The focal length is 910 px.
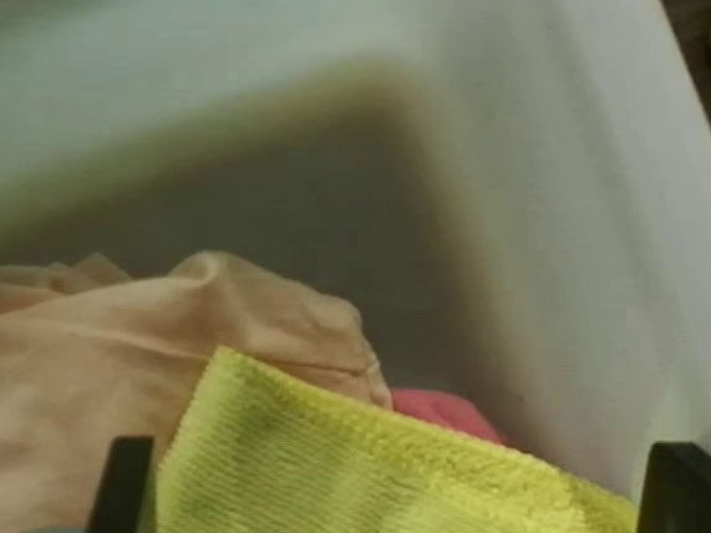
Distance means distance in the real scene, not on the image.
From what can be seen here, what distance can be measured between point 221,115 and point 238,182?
18 millimetres

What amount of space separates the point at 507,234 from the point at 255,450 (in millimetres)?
81

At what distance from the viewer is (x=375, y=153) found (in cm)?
24.1

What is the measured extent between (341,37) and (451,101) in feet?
0.102

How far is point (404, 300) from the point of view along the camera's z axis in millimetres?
239

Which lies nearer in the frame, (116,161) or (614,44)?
(614,44)

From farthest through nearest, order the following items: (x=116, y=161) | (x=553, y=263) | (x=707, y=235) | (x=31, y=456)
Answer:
(x=116, y=161)
(x=553, y=263)
(x=31, y=456)
(x=707, y=235)

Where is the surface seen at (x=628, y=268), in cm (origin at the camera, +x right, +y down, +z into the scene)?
(4.4, 0.1, 15.8)

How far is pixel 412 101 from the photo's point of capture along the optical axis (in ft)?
0.783

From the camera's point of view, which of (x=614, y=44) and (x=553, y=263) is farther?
(x=553, y=263)

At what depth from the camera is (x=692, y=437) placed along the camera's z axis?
156 mm

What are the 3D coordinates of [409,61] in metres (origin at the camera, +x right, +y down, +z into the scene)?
(0.012, -0.050, 0.236)

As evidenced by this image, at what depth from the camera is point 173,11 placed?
0.194 m

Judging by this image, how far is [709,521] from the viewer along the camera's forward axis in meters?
0.144

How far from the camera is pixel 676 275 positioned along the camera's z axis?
0.489 ft

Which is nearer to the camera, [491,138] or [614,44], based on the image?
[614,44]

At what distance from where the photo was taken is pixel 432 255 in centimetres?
23.9

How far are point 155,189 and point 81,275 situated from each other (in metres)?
0.038

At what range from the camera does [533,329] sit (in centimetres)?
22.4

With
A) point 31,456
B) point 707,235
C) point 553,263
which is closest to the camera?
point 707,235

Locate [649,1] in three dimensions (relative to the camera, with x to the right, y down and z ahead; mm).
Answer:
(44, -40, 152)

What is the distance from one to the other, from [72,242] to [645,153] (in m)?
0.148

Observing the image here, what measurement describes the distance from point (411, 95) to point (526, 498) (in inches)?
4.10
